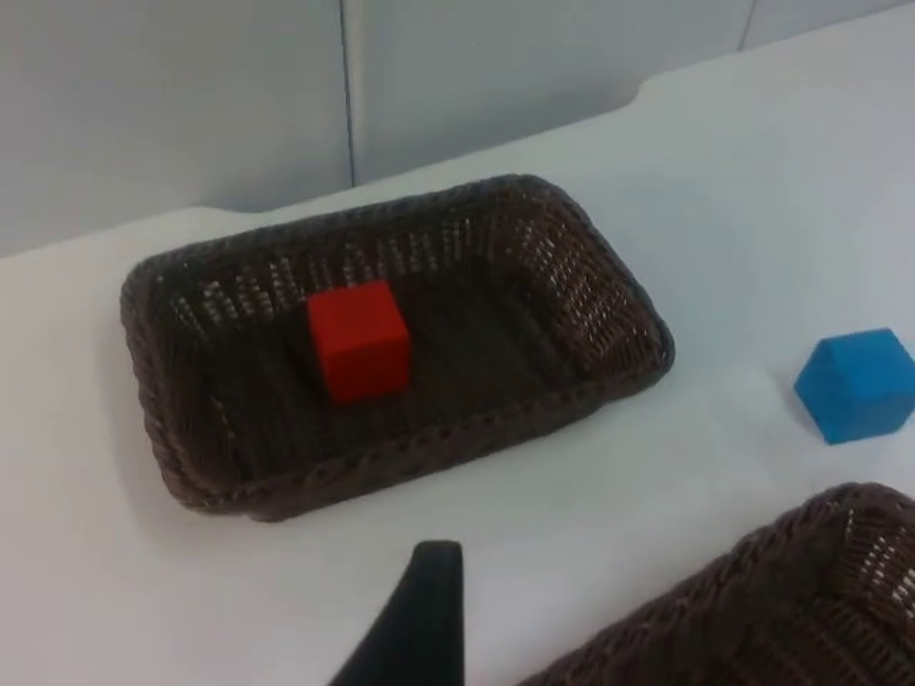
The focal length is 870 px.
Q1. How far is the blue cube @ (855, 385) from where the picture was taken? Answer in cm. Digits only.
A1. 52.3

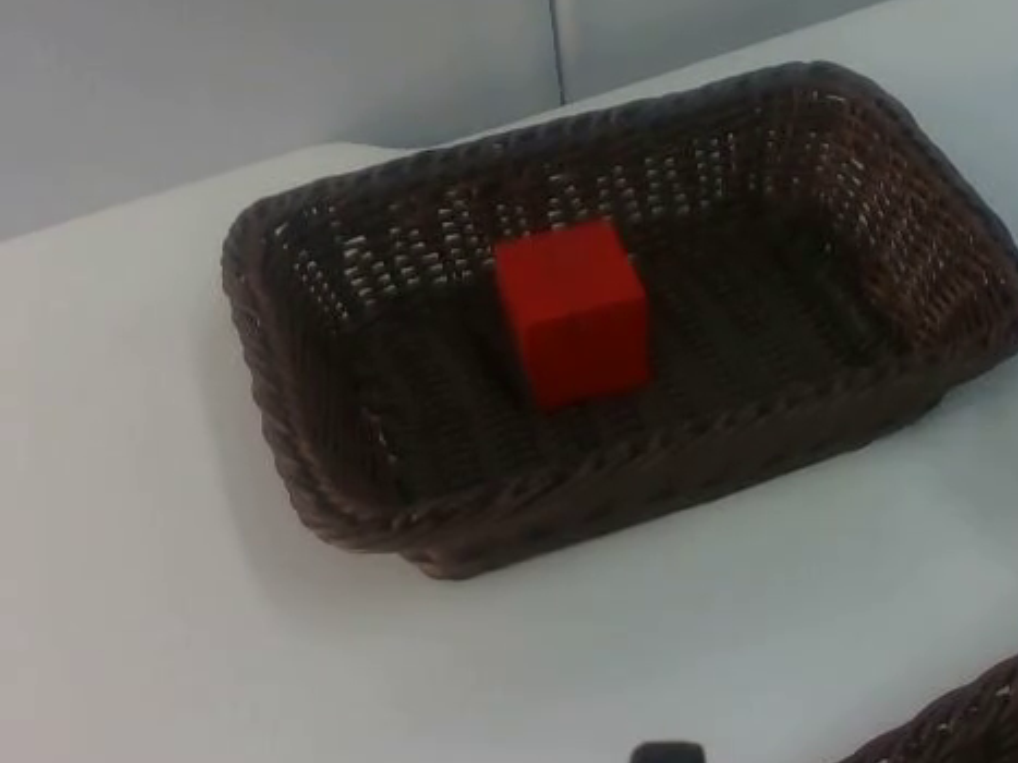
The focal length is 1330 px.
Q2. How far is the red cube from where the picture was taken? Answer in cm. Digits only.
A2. 51.4

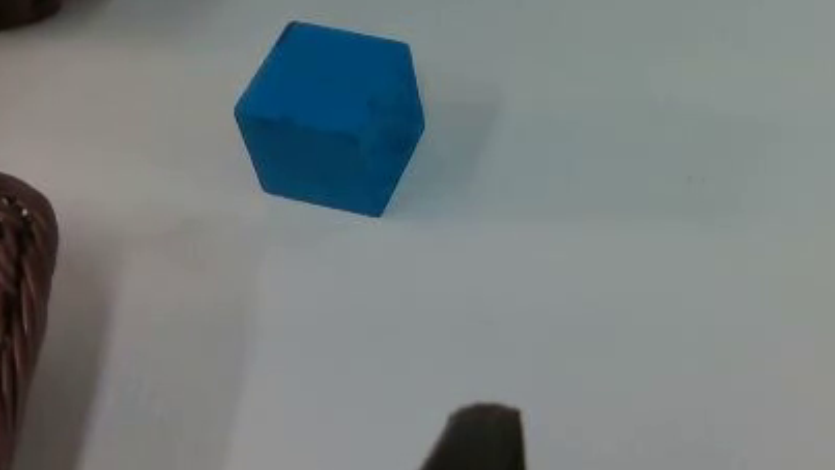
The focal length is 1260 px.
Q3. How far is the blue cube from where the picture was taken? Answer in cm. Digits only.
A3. 44.8

